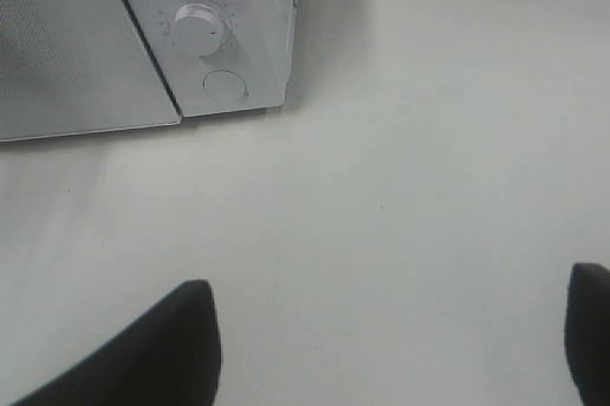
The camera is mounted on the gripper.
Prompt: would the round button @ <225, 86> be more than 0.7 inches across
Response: yes

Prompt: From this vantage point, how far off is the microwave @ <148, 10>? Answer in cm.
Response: 44 centimeters

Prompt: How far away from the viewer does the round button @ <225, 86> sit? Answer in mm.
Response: 491 millimeters

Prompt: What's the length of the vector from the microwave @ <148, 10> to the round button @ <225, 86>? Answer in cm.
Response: 8 centimeters

